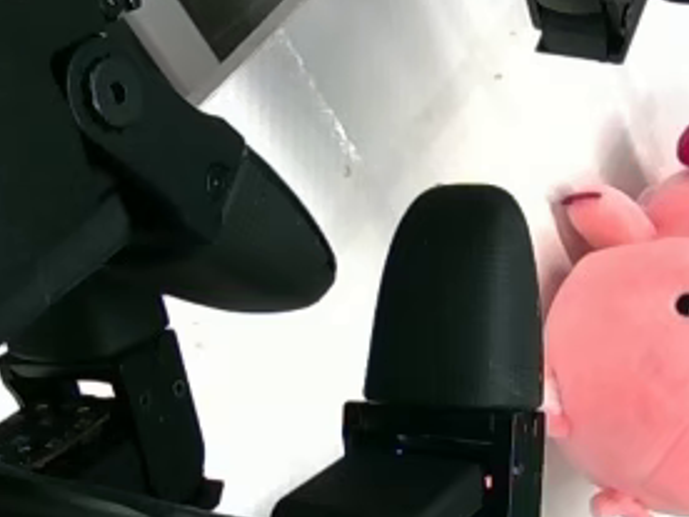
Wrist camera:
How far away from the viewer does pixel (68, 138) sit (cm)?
9 centimeters
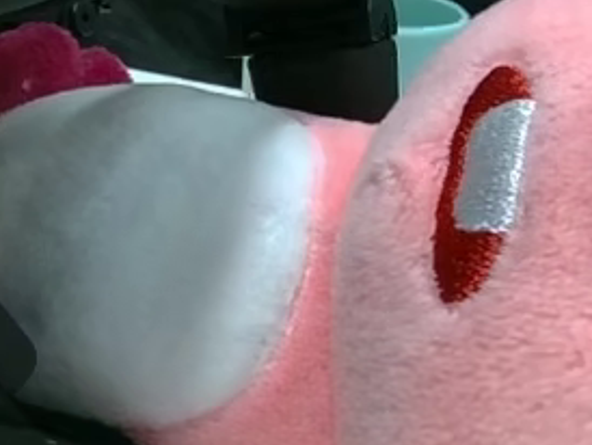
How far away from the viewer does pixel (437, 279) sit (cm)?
8 centimeters
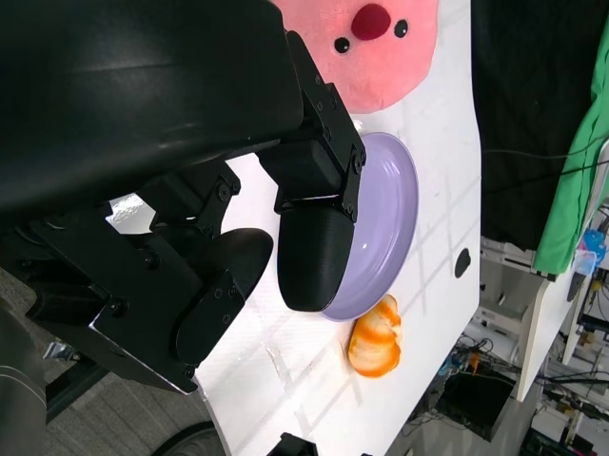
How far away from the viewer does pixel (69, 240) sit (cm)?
7 centimeters
